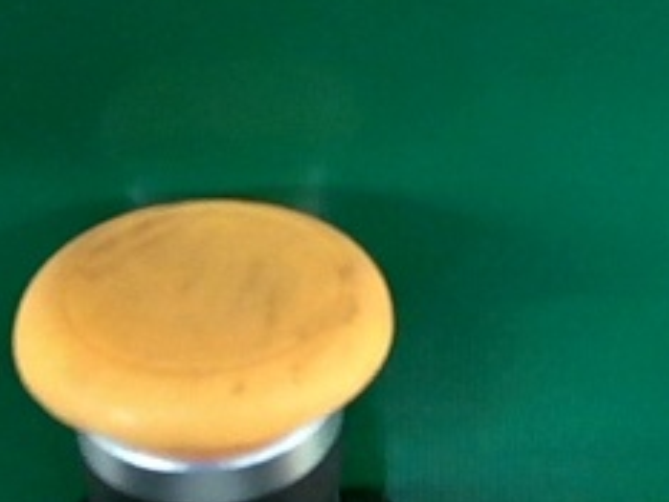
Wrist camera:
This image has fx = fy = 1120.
Before I pick it up, is the yellow-orange button wider than 2 cm? Yes or no? Answer: Yes
